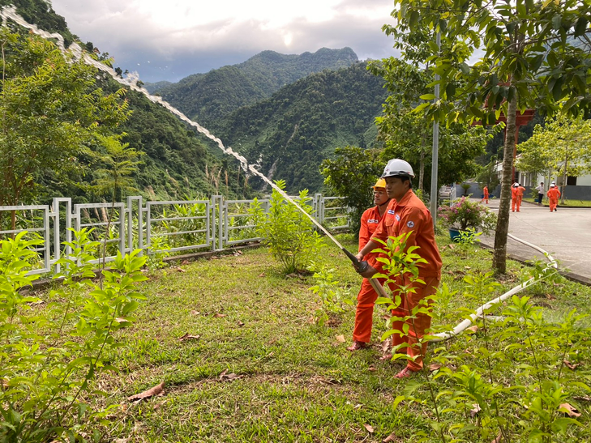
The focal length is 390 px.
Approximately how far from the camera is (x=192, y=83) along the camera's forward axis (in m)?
52.2

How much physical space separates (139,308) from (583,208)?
3178cm

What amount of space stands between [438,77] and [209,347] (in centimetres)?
922

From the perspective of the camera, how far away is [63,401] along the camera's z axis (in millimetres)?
2171

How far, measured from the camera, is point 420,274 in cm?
338

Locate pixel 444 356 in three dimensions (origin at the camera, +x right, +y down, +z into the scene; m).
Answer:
(0.73, 0.66, 1.89)

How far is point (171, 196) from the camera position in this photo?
17630 millimetres

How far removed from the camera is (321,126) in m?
42.8

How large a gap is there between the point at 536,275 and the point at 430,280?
0.82 m

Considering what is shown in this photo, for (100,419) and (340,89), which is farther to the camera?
(340,89)

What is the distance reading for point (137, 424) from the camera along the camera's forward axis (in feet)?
8.80

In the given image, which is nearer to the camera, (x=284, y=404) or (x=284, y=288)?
(x=284, y=404)

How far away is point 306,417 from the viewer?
9.11 feet

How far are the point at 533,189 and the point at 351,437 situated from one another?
41.6 metres

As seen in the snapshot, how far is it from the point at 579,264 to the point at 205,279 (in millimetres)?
7765

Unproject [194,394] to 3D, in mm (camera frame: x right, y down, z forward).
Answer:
(-790, 1351, 3020)

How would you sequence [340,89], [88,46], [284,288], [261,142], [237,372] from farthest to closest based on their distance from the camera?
[340,89], [261,142], [88,46], [284,288], [237,372]

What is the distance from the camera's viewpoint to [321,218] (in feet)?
43.9

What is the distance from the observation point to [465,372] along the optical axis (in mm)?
1701

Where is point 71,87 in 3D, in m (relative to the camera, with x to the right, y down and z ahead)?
(-5.49, -3.30, 9.51)

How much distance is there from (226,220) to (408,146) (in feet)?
25.0

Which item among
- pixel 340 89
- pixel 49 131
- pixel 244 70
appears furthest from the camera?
pixel 244 70

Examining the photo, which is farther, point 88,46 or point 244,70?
point 244,70
